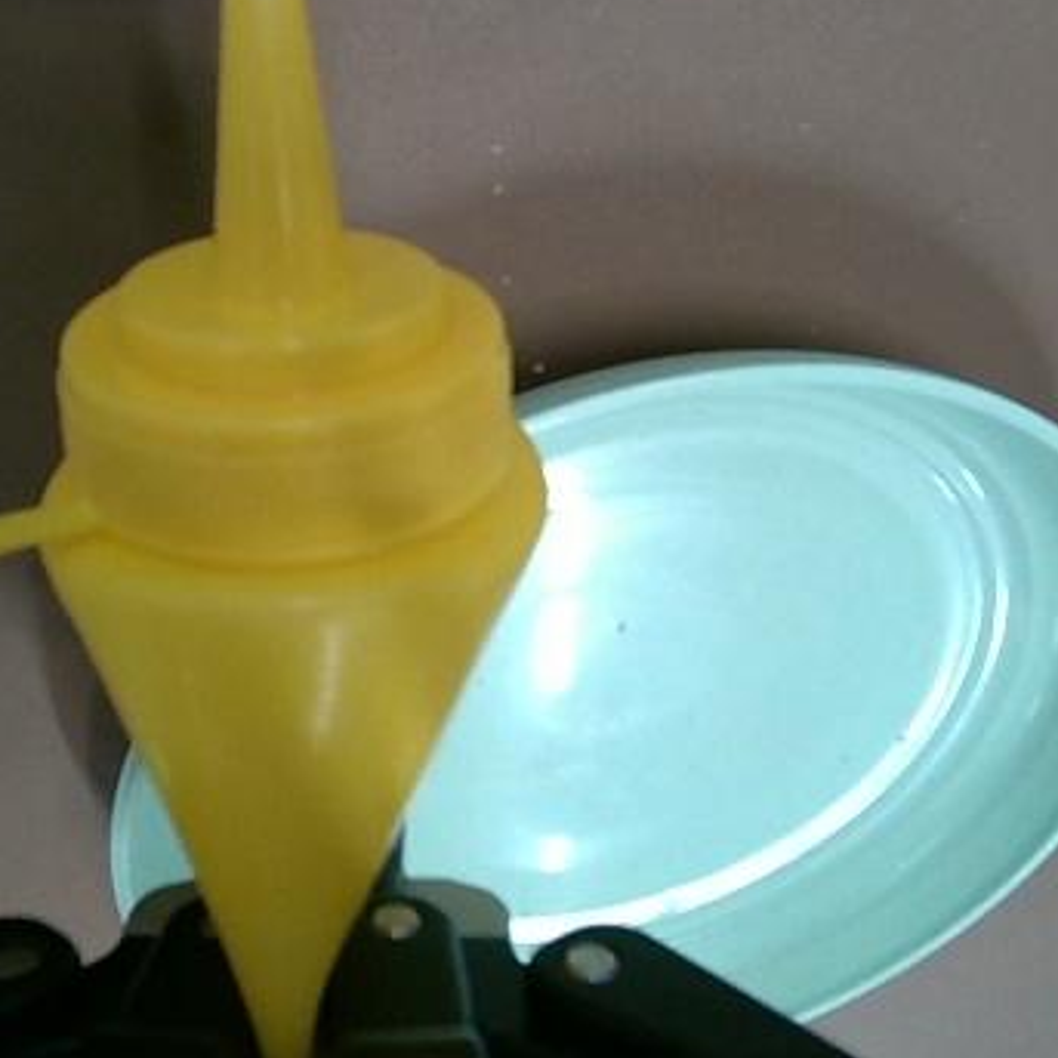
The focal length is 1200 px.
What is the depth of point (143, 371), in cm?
10.2
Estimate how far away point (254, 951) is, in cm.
11.1
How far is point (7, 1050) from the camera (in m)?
0.10
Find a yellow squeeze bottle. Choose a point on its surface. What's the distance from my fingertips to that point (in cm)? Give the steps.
Where the fingertips would meet: at (345, 834), depth ≈ 16.4 cm
Yellow squeeze bottle: at (303, 464), depth ≈ 9.7 cm
Forward = object depth - fingertip depth = 9.7 - 16.4 = -6.7 cm
Right of the fingertips ≈ 0.1 cm
Down from the fingertips ≈ -5.5 cm
Distance = √(forward² + right² + down²) = √((-6.7)² + 0.1² + (-5.5)²) = 8.7 cm
